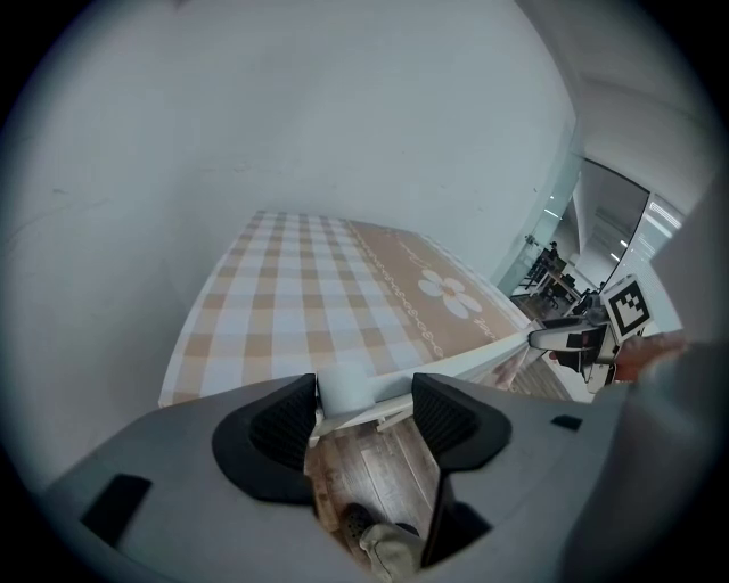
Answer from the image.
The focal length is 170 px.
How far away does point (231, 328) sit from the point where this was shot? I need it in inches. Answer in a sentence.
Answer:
It's about 7 inches away.
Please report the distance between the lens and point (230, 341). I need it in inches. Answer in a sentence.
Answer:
It's about 6 inches away.
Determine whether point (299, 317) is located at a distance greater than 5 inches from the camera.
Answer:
yes
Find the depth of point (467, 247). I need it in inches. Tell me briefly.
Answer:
Roughly 44 inches.
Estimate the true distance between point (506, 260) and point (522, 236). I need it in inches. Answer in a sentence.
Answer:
It comes to 11 inches.
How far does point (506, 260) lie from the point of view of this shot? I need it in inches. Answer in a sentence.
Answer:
That's 56 inches.
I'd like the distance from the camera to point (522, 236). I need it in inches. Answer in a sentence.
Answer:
Its depth is about 50 inches.
